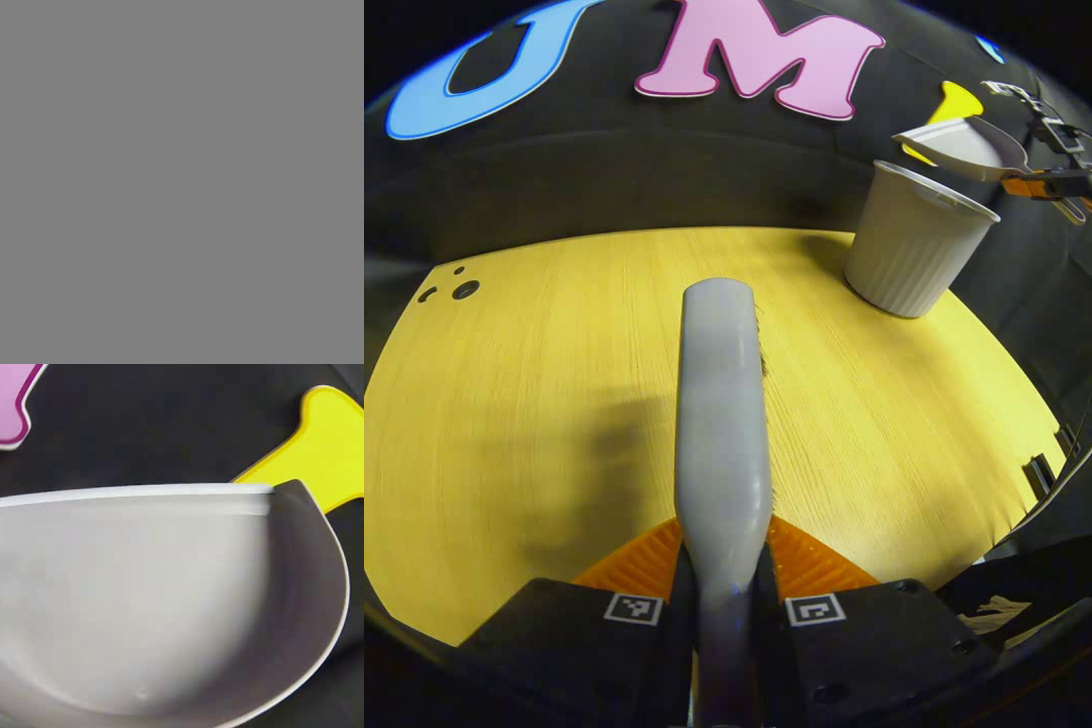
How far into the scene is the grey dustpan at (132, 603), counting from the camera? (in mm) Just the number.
163
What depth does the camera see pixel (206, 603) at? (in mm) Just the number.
166
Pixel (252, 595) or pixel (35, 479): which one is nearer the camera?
pixel (252, 595)
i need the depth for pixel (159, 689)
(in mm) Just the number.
145
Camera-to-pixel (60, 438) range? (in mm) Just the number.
324
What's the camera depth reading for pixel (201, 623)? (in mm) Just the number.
161
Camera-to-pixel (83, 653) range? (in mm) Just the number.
151
